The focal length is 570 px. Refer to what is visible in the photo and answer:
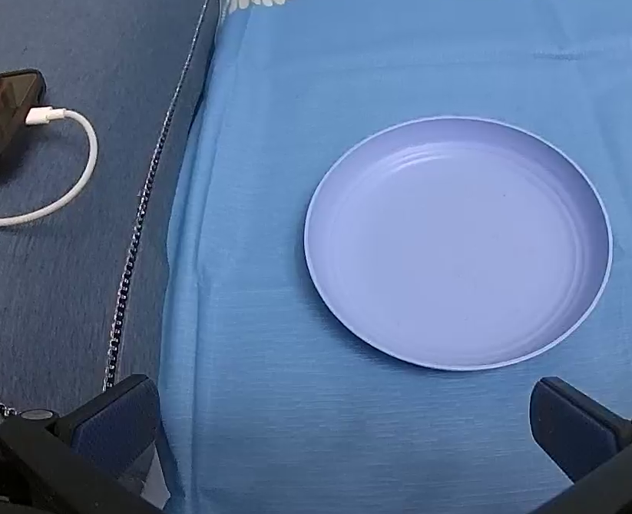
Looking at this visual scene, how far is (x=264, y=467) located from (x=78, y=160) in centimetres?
20.2

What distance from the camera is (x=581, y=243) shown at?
0.345 meters

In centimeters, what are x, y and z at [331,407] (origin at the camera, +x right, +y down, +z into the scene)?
(0.8, 8.8, 32.5)

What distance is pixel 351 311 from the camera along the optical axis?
1.132 feet

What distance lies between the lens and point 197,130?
0.464 meters

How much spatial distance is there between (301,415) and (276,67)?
321 mm

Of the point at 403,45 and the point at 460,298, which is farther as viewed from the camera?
the point at 403,45

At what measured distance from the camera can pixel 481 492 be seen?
0.284 m

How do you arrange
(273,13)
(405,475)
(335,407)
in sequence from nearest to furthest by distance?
1. (405,475)
2. (335,407)
3. (273,13)

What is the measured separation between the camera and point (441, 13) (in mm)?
515

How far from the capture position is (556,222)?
0.360 metres

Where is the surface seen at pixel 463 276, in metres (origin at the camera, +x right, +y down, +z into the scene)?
(0.093, 0.013, 0.354)

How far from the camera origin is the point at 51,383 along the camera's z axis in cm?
26.2

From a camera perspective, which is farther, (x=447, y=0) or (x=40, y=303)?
(x=447, y=0)

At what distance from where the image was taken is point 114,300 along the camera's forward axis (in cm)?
32.6

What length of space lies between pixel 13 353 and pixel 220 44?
0.381 m

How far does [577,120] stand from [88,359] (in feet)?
1.294

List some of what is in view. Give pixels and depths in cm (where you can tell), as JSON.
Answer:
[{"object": "white charging cable", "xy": [87, 171]}, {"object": "lilac plate", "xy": [335, 268], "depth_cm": 36.5}]
